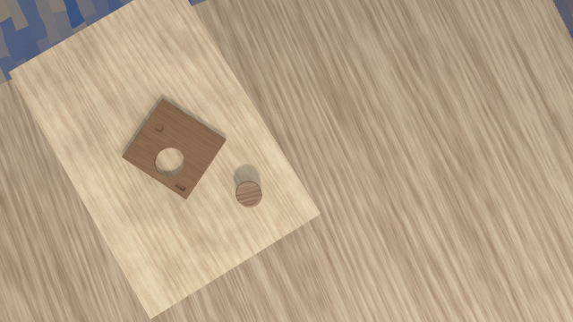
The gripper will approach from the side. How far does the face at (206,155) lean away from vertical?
Approx. 89 degrees
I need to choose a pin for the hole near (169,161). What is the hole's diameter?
Approx. 0.04 m
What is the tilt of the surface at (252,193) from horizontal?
Approx. 0 degrees
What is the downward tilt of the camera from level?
Approx. 83 degrees
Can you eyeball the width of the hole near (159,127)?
Approx. 0.01 m
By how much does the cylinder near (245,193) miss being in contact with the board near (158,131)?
Approx. 0.05 m
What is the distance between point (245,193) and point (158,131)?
Approx. 0.15 m
